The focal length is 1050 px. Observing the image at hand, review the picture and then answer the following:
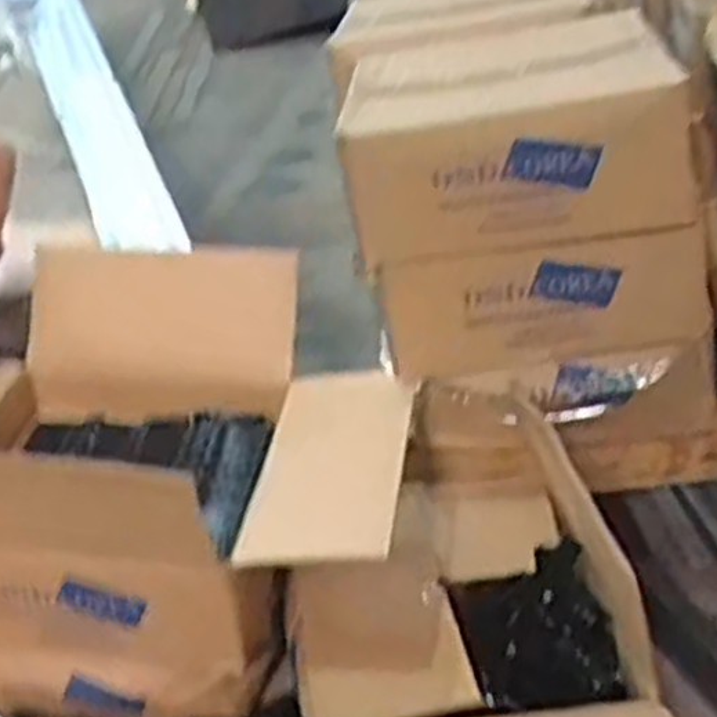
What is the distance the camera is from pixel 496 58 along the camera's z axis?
3.585 ft

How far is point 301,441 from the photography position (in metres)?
1.047

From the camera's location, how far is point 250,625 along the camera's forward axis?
3.118 ft

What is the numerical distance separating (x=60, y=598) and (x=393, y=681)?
302 mm

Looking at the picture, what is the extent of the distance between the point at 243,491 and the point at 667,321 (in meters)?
0.453

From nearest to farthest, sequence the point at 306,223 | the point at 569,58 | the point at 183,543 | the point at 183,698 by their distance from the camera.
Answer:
the point at 183,543, the point at 183,698, the point at 569,58, the point at 306,223

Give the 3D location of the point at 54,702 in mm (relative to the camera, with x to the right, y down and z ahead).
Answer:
(-290, 327, 1024)

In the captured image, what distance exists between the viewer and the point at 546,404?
1.052 m

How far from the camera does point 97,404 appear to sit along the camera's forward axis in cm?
122.5

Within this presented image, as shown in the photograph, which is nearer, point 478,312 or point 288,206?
point 478,312

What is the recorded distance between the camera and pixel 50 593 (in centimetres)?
94.6

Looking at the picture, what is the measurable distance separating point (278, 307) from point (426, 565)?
305 mm

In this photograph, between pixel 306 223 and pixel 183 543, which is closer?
pixel 183 543

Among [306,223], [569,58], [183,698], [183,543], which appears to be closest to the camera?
[183,543]

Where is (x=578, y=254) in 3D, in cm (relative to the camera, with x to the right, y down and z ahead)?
(20.5, -9.7, 99.1)

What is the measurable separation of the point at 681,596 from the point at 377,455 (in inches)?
14.29

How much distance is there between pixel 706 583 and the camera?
1149mm

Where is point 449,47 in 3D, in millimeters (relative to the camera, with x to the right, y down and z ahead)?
(96, -327, 1093)

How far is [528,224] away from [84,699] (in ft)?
2.009

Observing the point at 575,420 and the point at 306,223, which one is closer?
the point at 575,420

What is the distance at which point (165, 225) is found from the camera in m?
1.661

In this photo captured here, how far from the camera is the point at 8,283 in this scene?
157.0 cm

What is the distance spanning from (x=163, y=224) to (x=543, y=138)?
35.37 inches
